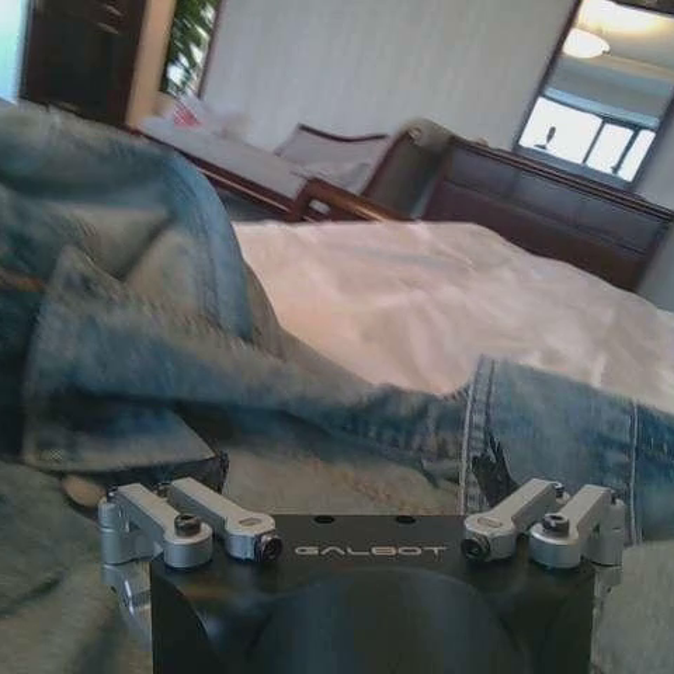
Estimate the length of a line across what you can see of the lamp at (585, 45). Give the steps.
Actual span ≈ 21.2 cm
Edge pixels: (566, 39), (605, 52)
Span in the image = √((605 − 566)² + (52 − 39)²) = 41 px
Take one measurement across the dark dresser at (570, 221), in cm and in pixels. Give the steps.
Actual span ≈ 112.2 cm
Edge pixels: (438, 175), (656, 251)
Span in the image = √((656 − 438)² + (251 − 175)²) = 231 px
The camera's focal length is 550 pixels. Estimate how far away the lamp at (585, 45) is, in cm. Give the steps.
Distance from the camera = focal length × actual span / span in the image = 550 × 21.2 / 41 = 284.4 cm
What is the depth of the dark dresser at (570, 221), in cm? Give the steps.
Distance from the camera = focal length × actual span / span in the image = 550 × 112.2 / 231 = 267.1 cm
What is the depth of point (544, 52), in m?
3.02
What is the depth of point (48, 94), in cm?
411.6
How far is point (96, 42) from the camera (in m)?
4.19
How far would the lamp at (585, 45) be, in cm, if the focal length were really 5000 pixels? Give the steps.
Distance from the camera = focal length × actual span / span in the image = 5000 × 21.2 / 41 = 2585.4 cm
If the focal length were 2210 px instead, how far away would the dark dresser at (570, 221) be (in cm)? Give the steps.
Distance from the camera = focal length × actual span / span in the image = 2210 × 112.2 / 231 = 1073.4 cm
